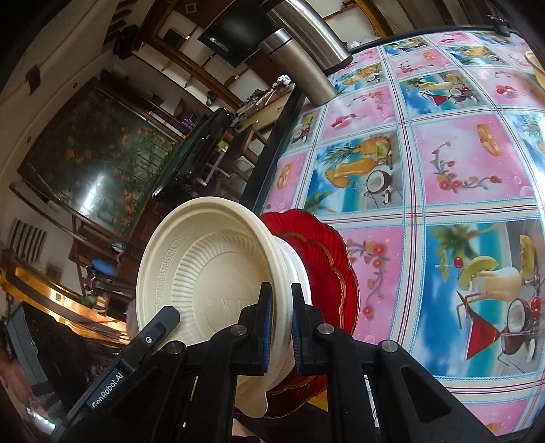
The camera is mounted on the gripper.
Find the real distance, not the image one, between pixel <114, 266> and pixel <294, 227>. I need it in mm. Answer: The 3D distance between pixel <114, 266> and pixel <294, 227> comes to 2823 millimeters.
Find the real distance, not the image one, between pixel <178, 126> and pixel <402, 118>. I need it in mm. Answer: The 3D distance between pixel <178, 126> and pixel <402, 118> comes to 3550 millimeters.
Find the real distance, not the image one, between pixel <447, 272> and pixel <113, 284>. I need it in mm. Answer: The 3D distance between pixel <447, 272> and pixel <113, 284> comes to 1748 millimeters.
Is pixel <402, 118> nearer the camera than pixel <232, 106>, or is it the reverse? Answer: Pixel <402, 118> and pixel <232, 106> differ in depth, and the closer of them is pixel <402, 118>.
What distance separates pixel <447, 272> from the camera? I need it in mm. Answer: The depth of pixel <447, 272> is 122 millimeters.
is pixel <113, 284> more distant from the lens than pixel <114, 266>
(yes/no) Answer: no
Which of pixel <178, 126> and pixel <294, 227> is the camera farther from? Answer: Comparing pixel <294, 227> and pixel <178, 126>, the more distant object is pixel <178, 126>.
